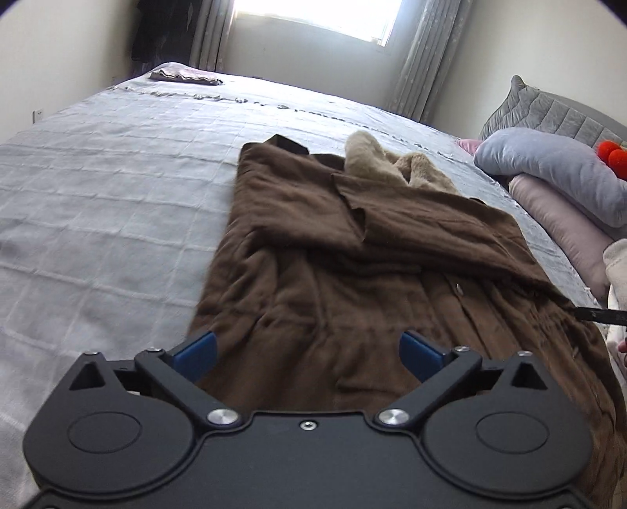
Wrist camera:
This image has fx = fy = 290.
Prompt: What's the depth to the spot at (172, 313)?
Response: The z-distance from the camera to the spot at (172, 313) is 21 cm.

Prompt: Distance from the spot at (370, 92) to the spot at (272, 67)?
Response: The straight-line distance between the spot at (272, 67) and the spot at (370, 92) is 91 cm.

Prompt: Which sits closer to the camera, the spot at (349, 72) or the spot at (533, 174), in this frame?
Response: Between the spot at (349, 72) and the spot at (533, 174), the lens is nearest to the spot at (533, 174).

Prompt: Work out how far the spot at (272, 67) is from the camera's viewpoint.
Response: Relative to the camera, the spot at (272, 67) sits at a depth of 210 cm.

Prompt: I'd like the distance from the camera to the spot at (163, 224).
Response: The range from the camera to the spot at (163, 224) is 28 cm.

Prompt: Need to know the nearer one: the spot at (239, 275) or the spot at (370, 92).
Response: In the comparison between the spot at (239, 275) and the spot at (370, 92), the closer to the camera is the spot at (239, 275).

